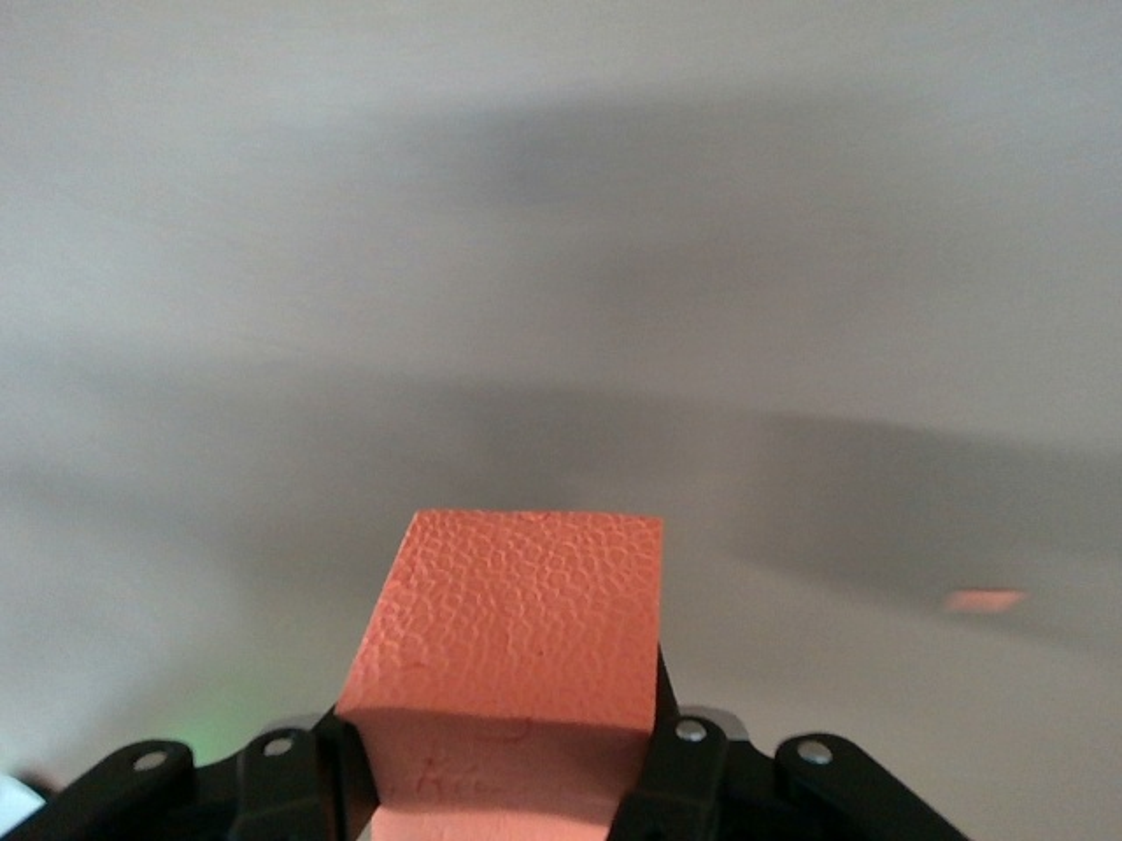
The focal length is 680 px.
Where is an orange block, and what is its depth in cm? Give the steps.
Pixel: (497, 696)
Opposite edges: (350, 674), (655, 680)
Span in pixels = √((655 - 350)² + (680 - 674)²) = 305 px
Actual span ≈ 5.4 cm
Depth = focal length · actual span / span in pixels = 680 · 5.4 / 305 = 12.0 cm
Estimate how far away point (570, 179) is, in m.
0.238
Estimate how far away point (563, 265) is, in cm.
25.1
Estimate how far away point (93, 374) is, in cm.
37.6
